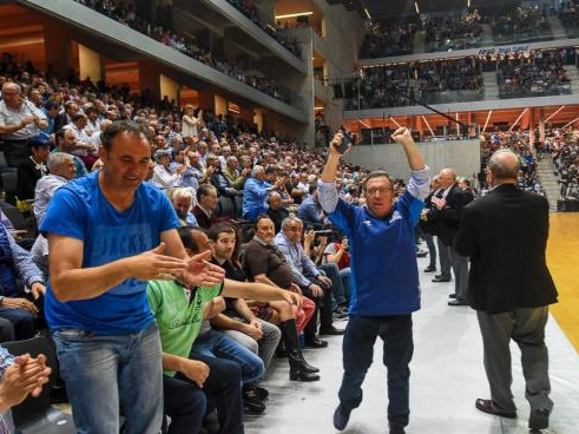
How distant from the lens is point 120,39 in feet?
48.6

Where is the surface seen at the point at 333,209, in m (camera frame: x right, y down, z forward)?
(0.27, -0.05, 3.08)

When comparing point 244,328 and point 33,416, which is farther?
point 244,328

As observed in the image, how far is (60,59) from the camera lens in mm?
16635

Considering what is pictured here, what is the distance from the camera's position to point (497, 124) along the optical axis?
127 ft

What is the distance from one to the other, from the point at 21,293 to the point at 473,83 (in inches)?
1246

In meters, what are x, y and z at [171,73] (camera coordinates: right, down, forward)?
(-4.87, -5.98, 21.50)

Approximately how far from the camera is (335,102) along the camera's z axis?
3052 centimetres

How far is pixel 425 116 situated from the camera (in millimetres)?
32466

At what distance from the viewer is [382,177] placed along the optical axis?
10.3 ft

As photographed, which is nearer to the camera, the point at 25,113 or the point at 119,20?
the point at 25,113

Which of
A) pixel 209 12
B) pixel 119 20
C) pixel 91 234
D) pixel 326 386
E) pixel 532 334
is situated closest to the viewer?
pixel 91 234

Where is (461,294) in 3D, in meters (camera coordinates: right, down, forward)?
(2.22, 1.00, 6.30)

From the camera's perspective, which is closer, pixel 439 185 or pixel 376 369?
pixel 376 369

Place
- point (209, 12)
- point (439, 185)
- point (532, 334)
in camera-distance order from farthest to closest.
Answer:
point (209, 12), point (439, 185), point (532, 334)

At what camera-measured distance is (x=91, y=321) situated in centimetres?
191

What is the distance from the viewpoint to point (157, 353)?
6.94 feet

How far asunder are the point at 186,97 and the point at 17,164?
1964cm

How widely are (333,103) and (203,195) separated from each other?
82.7ft

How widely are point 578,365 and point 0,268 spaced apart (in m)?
4.28

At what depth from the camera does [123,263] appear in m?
1.61

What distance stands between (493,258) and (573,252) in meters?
7.89

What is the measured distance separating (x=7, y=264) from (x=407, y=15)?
3989cm
